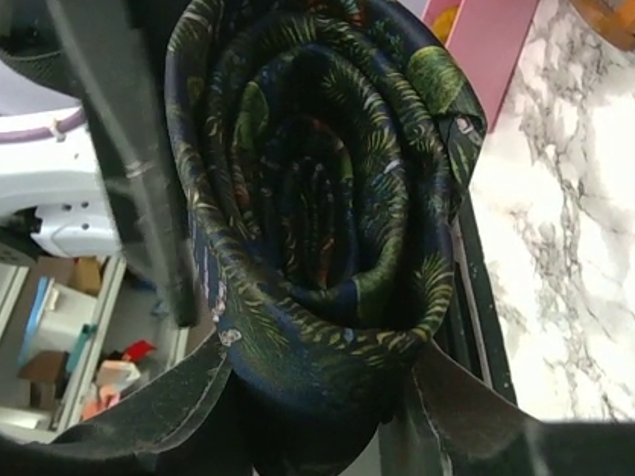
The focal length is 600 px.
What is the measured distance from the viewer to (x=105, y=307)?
2392 mm

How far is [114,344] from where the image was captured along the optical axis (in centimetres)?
246.5

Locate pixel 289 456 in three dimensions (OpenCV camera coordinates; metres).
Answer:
(-0.005, 0.041, 0.111)

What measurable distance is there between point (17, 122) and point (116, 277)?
2188mm

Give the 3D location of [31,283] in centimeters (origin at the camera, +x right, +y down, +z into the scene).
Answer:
(-109.5, 17.4, 233.7)

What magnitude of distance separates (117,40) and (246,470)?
113 mm

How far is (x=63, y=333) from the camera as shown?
227.3 centimetres

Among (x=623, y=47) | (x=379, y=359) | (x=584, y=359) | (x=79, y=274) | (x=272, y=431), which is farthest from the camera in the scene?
(x=79, y=274)

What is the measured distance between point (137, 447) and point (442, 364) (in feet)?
0.178

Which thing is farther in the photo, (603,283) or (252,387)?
(603,283)

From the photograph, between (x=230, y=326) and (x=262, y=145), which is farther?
(x=262, y=145)

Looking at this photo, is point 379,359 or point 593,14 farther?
point 593,14

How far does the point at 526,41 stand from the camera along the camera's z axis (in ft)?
1.712

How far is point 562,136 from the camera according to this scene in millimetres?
438

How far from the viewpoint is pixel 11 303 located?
2.247 meters

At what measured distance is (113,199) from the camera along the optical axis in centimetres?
18.7

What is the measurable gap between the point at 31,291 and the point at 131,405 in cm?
248.9

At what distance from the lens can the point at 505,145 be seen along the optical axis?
1.648 feet

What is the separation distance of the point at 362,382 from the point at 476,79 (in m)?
0.473

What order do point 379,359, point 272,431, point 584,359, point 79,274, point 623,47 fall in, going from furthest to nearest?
point 79,274 → point 623,47 → point 584,359 → point 272,431 → point 379,359

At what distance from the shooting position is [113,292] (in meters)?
2.447

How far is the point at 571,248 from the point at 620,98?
10.9 cm

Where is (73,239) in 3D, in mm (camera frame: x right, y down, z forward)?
(-194, 1, 486)
